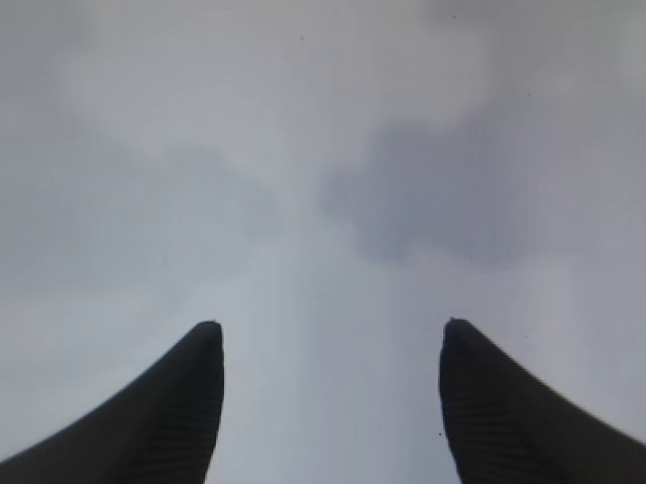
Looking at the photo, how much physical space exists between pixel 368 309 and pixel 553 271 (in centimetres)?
8.9

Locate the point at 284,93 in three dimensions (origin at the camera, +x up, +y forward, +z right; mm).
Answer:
(63, 237, -19)

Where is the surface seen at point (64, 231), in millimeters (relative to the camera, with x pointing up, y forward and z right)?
(-3, 236, -122)

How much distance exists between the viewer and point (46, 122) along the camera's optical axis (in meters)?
0.236

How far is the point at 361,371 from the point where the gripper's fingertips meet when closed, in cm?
12.3

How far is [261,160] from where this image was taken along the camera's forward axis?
237 millimetres

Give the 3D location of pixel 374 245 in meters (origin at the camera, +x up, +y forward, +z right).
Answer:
(-0.010, 0.237, 0.025)

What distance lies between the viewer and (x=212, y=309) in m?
0.236

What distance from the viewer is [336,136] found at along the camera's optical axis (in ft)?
0.777

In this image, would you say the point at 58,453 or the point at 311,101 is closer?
the point at 58,453

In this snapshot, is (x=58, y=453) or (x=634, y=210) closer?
(x=58, y=453)

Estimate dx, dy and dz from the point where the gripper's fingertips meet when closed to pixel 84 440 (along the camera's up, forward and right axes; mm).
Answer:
(1, -49, -37)

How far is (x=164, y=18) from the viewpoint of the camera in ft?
0.775

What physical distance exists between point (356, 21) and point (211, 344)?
0.602 ft

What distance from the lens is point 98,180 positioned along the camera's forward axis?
0.236 m

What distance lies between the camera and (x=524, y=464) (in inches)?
2.97

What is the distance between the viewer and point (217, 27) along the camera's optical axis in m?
0.237

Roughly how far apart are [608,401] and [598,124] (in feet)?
0.432

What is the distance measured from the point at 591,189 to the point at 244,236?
0.545ft

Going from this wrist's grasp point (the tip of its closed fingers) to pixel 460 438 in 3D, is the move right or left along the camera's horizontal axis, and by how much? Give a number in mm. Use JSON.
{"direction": "right", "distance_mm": 27}

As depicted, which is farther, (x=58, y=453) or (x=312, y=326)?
(x=312, y=326)

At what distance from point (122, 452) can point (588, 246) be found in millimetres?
229

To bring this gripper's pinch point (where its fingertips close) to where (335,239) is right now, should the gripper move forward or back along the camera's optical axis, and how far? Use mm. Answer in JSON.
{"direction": "forward", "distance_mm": 116}

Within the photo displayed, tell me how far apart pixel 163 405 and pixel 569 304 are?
0.211 metres

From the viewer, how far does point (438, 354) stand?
0.777ft
